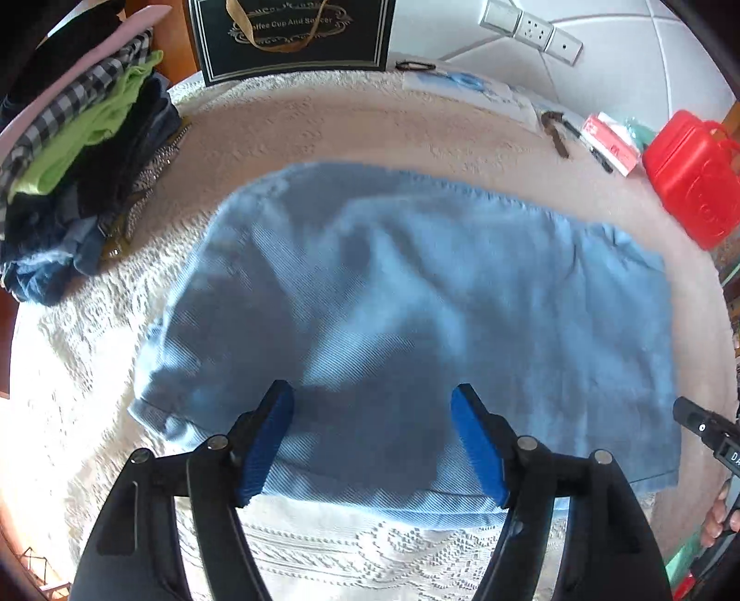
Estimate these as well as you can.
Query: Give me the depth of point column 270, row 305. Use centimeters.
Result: 14cm
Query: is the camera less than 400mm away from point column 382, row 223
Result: yes
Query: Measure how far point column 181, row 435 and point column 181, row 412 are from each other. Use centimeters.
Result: 1cm
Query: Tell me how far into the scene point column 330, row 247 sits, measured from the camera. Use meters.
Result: 0.16m
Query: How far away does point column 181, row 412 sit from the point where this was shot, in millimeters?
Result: 108mm
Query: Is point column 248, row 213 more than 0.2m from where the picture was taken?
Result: no
